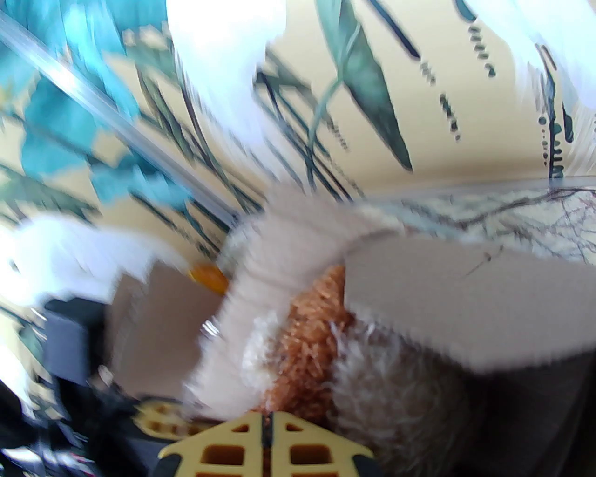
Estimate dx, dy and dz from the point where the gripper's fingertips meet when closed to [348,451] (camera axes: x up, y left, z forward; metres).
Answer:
(-0.001, -0.017, -0.031)

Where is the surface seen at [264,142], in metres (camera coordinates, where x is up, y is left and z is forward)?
(0.185, 0.007, 0.568)

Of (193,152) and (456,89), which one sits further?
(193,152)

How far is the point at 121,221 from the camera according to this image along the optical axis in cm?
67.6

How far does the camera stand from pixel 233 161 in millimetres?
659

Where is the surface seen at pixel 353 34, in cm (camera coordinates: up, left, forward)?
(25.4, -10.5, 30.8)

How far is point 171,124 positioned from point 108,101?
18.3 centimetres

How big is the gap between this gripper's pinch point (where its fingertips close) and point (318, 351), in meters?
0.022

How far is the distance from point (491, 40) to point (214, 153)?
577 millimetres

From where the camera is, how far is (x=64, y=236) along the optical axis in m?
0.576

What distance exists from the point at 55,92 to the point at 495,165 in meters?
0.900

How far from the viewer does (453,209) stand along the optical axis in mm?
419

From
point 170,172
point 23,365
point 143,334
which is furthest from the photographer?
point 170,172

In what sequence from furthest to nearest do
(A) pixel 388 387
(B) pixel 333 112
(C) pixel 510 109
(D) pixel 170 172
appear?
(D) pixel 170 172 > (B) pixel 333 112 > (C) pixel 510 109 > (A) pixel 388 387

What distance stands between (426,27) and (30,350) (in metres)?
0.896

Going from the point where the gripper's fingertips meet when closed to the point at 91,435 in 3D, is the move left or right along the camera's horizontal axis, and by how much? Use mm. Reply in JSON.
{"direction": "left", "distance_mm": 107}

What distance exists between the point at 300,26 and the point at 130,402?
0.433 metres

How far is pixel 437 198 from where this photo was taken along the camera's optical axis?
0.450 m

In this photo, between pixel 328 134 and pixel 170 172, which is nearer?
pixel 328 134

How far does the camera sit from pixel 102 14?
14.49 inches

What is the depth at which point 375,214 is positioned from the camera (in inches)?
20.60

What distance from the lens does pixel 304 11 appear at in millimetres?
302

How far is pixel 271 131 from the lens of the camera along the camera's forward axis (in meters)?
0.534

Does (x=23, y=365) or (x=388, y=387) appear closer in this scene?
(x=388, y=387)

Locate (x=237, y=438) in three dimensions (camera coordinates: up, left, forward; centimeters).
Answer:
(-5.0, 0.8, 6.7)

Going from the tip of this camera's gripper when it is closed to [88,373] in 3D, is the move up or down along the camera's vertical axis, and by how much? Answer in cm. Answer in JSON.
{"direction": "down", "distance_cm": 2.5}

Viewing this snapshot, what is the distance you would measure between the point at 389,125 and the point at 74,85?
2.217 feet
